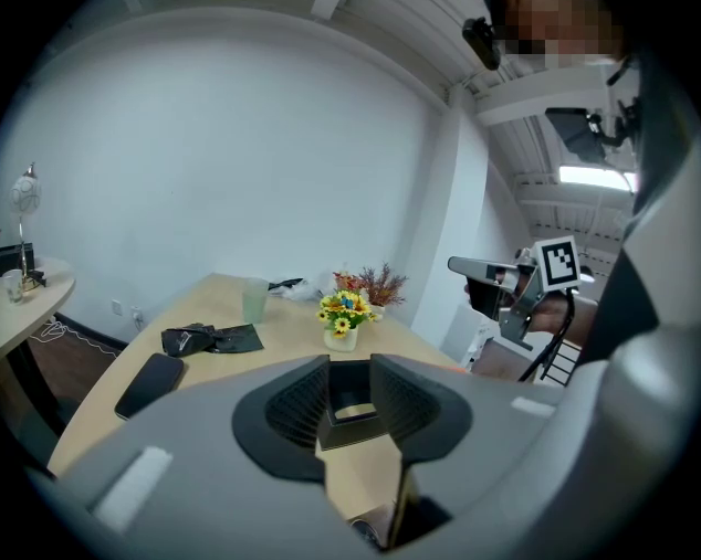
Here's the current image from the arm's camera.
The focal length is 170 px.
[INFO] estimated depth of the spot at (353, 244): 110 cm
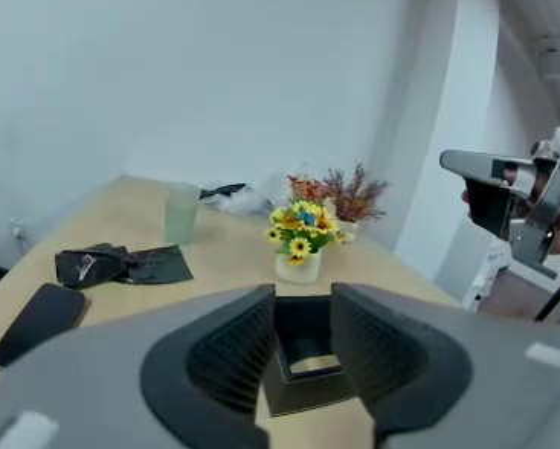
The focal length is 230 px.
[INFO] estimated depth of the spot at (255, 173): 104 cm
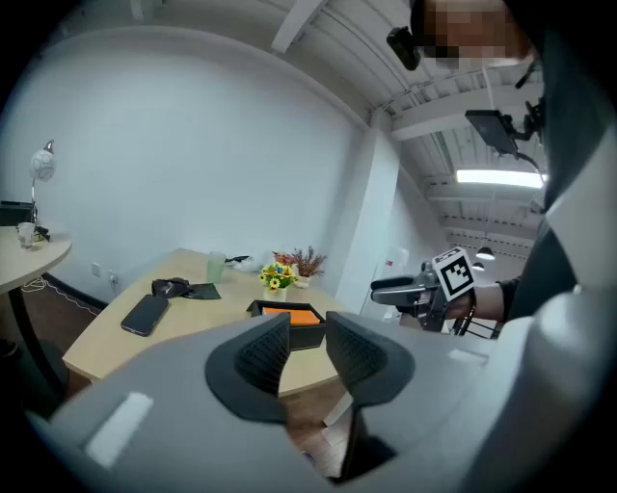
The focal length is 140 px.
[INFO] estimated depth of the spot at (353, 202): 143 cm
